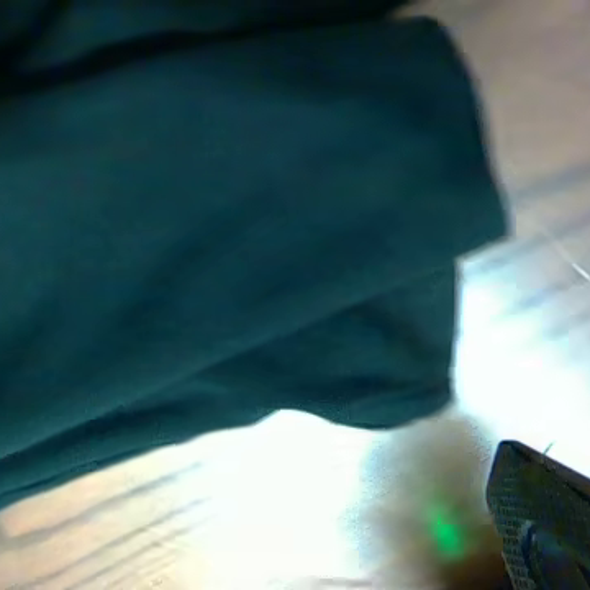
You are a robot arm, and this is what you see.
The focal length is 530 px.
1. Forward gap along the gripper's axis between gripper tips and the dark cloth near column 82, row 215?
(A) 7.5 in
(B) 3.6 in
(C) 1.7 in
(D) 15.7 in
B
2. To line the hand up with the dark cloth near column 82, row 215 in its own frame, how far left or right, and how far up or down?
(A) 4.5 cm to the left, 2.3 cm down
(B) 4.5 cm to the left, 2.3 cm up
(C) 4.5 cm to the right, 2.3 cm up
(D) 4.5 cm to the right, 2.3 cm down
B
